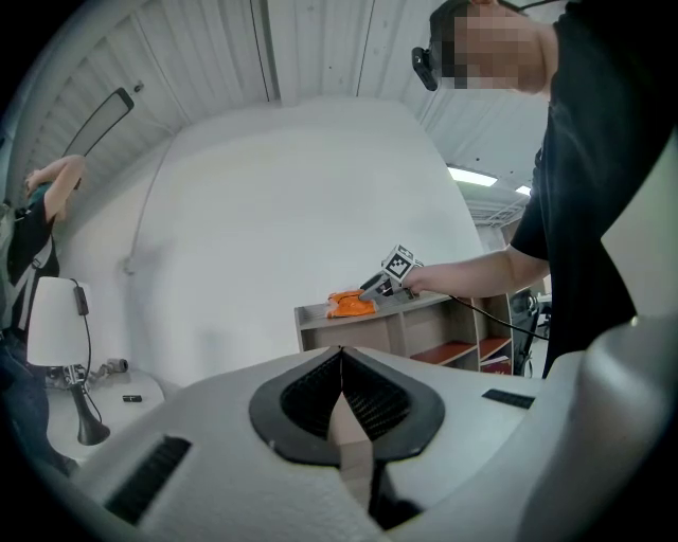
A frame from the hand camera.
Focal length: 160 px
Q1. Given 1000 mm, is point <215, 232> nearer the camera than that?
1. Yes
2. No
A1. 1. Yes

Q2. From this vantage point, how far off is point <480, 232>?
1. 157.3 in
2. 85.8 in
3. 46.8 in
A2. 1. 157.3 in

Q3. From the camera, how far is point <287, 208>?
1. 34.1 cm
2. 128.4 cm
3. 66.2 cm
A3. 3. 66.2 cm

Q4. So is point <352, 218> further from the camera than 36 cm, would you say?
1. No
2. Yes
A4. 2. Yes

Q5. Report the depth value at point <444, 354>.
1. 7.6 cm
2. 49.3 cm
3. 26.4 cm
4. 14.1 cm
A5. 2. 49.3 cm

